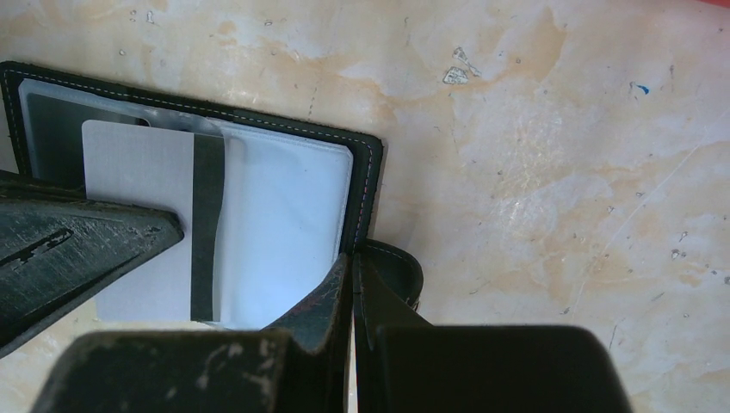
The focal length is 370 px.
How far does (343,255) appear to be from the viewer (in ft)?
0.465

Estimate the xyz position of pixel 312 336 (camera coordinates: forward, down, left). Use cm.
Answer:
(7.1, 2.4, 1.0)

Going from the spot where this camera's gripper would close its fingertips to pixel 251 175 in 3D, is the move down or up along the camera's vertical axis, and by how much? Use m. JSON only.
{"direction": "up", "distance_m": 0.033}

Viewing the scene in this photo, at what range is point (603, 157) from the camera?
126 mm

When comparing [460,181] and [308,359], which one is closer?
[308,359]

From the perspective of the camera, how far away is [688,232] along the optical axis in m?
0.129

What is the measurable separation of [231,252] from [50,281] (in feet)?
0.206

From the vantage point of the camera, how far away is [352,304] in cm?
9.6

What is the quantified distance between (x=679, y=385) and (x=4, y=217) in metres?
0.256

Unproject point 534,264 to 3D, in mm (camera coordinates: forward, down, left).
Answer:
(143, 21, -65)

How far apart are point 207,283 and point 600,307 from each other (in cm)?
16.1

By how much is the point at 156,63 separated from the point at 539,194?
0.500 feet

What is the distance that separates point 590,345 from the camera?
0.109 ft

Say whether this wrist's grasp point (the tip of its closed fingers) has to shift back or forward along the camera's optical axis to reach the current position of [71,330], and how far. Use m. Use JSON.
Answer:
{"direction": "forward", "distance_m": 0.053}

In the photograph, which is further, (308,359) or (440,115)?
(440,115)

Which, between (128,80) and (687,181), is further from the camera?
(128,80)

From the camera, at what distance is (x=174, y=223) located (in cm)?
14.5

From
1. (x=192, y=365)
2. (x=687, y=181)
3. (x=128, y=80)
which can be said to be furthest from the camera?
(x=128, y=80)

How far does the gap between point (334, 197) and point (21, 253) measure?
0.109 metres

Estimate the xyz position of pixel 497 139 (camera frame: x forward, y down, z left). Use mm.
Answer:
(130, -24, -46)

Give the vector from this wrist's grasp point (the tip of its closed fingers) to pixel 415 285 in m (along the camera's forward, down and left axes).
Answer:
(0.003, 0.011, -0.024)

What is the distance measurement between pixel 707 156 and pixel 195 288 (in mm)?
195

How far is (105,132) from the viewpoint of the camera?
13.3 cm

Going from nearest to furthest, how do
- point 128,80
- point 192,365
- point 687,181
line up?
1. point 192,365
2. point 687,181
3. point 128,80

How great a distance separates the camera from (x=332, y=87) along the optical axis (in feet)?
0.439

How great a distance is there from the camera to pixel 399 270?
0.151 metres

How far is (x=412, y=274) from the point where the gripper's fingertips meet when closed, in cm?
2.4
